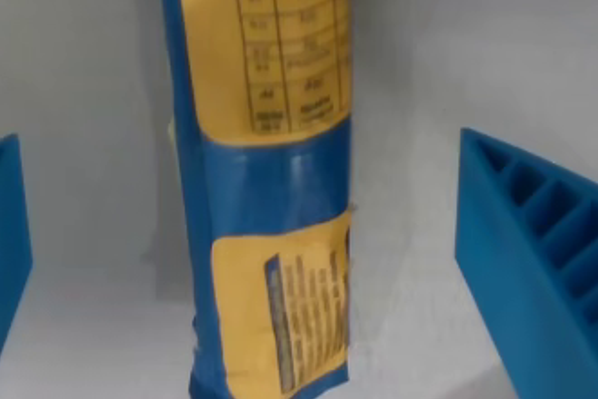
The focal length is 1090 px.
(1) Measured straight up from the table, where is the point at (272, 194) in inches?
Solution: 1.2
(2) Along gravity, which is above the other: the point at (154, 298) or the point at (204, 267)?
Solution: point at (204, 267)
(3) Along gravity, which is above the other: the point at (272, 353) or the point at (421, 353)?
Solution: point at (272, 353)
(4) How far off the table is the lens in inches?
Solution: 9.2
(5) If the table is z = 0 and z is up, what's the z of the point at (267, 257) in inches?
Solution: 1.2
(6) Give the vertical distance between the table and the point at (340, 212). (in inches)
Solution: 1.0
